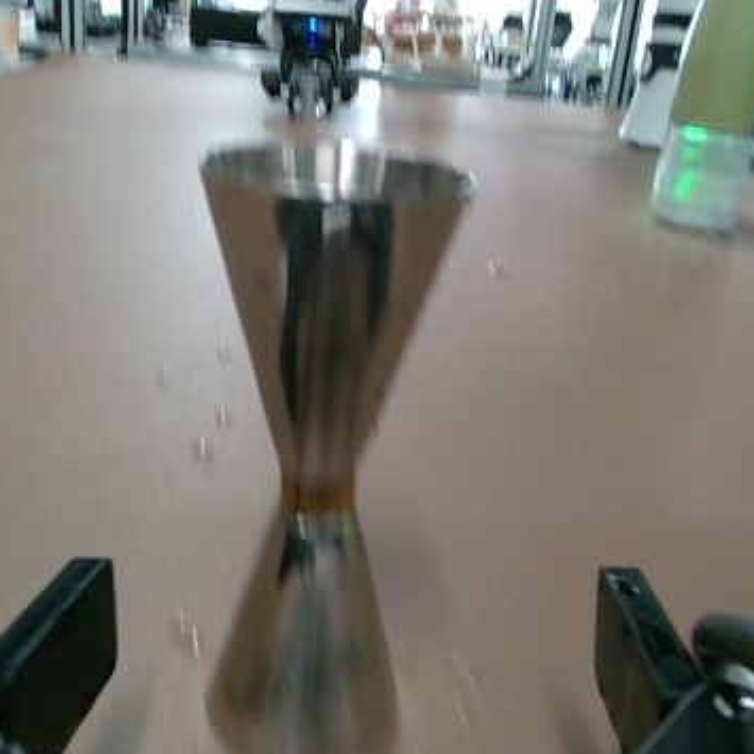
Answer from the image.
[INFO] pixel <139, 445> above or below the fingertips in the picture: above
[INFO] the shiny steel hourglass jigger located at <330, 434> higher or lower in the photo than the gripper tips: higher
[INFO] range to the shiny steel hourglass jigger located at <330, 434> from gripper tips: 0.042 m
